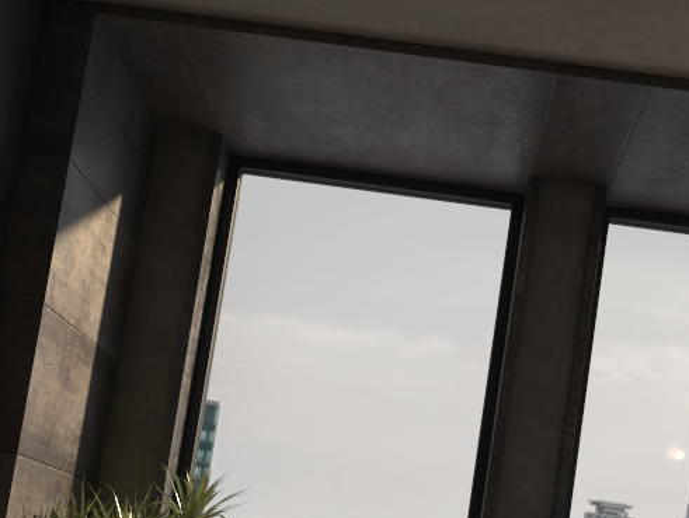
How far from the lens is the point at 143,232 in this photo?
6.28 meters

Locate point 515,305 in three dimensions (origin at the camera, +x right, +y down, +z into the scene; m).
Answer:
(0.83, 0.22, 6.04)

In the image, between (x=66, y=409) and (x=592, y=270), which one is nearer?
(x=66, y=409)

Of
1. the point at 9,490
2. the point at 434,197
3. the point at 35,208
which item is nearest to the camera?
the point at 9,490

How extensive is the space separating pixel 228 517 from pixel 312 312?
1.13 metres

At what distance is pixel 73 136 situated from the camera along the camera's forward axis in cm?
514

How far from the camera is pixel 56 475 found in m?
5.32

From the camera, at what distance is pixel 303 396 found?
247 inches

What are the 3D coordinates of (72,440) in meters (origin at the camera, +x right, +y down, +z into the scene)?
(-1.21, 0.80, 5.49)

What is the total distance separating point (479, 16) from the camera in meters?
4.86

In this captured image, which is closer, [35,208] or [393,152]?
[35,208]

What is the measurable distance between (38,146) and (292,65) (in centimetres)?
111

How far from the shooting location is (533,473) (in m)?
5.84

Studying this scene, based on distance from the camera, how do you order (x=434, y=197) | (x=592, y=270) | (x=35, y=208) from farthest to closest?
(x=434, y=197), (x=592, y=270), (x=35, y=208)

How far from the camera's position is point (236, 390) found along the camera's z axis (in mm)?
6312

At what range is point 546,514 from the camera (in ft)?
19.0

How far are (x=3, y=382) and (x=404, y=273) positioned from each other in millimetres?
2286

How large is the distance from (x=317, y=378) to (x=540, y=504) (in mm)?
1312

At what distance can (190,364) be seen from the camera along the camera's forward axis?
6.17 meters

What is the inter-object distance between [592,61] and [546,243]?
1.29m

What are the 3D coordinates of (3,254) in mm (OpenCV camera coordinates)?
(-1344, -8, 5030)

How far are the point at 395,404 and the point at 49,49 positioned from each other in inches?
91.7

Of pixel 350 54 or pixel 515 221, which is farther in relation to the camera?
pixel 515 221
